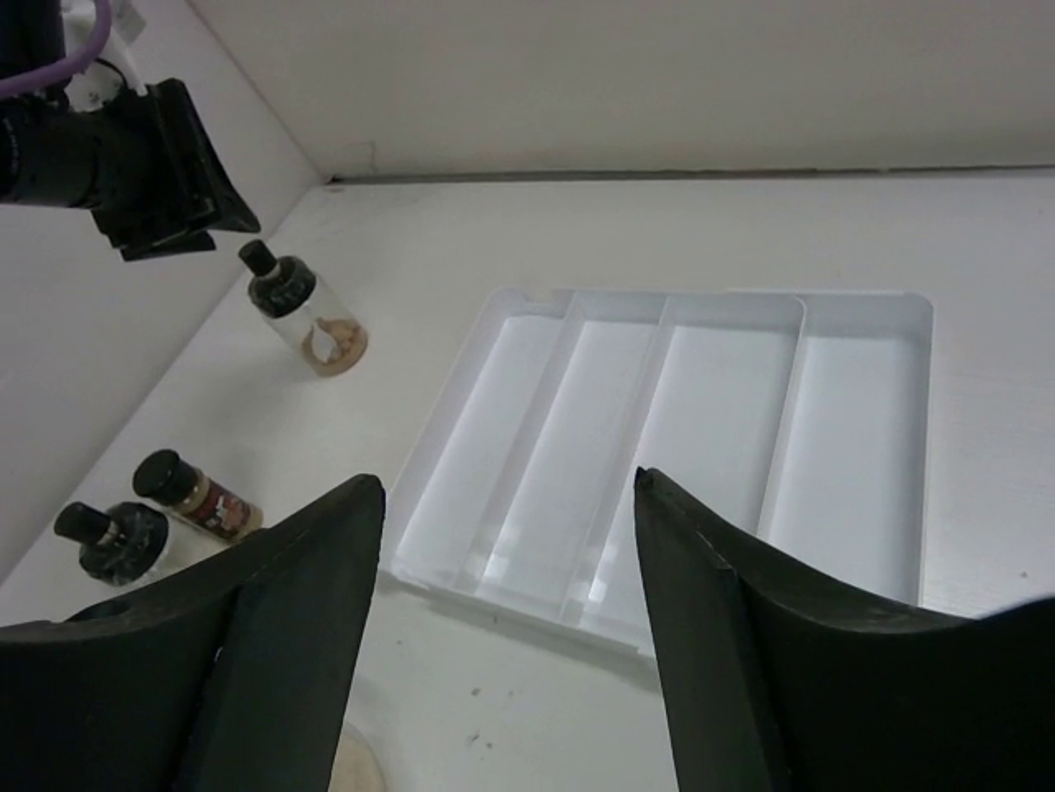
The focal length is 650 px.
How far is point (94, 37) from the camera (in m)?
0.365
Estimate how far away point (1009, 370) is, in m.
0.415
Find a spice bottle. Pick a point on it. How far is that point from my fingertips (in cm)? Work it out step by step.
Where the fingertips would meet: at (507, 485), depth ≈ 14.9 cm
Spice bottle: at (290, 296), depth ≈ 57.9 cm
Forward = object depth - fingertip depth = 57.9 - 14.9 = 43.0 cm
Right of the fingertips ≈ -20.8 cm
Down from the fingertips ≈ -11.2 cm
Total distance = sqrt(forward^2 + right^2 + down^2) = sqrt(43.0^2 + (-20.8)^2 + (-11.2)^2) = 49.1 cm
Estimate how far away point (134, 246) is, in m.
0.437
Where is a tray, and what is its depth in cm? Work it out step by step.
Position in the image: (775, 403)
Edge pixels: (404, 470), (923, 476)
Size in pixels = sqrt((923 - 404)^2 + (476 - 470)^2) = 519 px
Actual size ≈ 36.2 cm
Depth = focal length * actual size / size in pixels = 650 * 36.2 / 519 = 45.3 cm
